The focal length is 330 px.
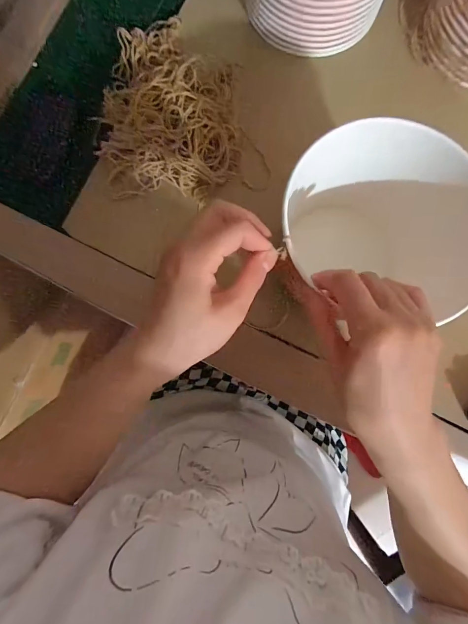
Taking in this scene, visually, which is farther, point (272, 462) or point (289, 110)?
point (289, 110)

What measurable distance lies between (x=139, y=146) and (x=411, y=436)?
38.6 cm

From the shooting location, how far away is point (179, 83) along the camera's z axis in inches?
14.31

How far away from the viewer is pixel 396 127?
0.840ft

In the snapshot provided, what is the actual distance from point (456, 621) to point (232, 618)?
0.18 meters

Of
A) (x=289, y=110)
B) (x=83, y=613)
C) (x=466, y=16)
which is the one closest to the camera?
(x=83, y=613)

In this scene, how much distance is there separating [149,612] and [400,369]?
191 millimetres

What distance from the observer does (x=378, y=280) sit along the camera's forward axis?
22.4 cm

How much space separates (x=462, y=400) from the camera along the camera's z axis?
1.214 feet

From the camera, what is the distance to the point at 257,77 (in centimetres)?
44.5

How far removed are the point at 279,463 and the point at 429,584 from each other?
0.16 m

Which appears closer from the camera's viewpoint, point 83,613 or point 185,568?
point 83,613

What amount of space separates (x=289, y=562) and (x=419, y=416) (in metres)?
0.15

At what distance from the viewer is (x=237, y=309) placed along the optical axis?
0.22 m

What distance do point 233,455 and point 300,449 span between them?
6.44 inches

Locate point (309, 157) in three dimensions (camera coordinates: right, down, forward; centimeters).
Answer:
(5.7, -11.7, 25.2)

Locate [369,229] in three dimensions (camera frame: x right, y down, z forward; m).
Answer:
(0.148, -0.090, 0.364)

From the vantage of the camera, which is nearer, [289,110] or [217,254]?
[217,254]

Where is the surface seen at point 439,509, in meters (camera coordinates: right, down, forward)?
(0.150, 0.144, 0.242)

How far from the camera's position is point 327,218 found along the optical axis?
1.226 ft

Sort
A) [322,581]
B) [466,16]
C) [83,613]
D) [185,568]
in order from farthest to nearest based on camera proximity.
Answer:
1. [466,16]
2. [322,581]
3. [185,568]
4. [83,613]

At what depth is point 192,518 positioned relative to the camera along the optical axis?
9.19 inches

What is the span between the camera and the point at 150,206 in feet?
1.33
